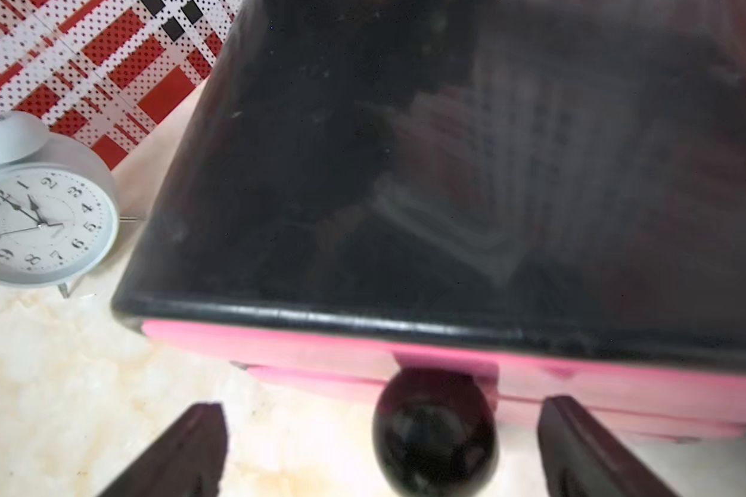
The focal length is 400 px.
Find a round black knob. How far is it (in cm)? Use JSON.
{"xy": [434, 426], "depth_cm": 9.0}
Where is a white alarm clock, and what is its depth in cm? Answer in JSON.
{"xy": [21, 202], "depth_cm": 30.6}
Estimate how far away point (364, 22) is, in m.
0.129
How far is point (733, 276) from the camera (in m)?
0.074
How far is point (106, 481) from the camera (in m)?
0.273
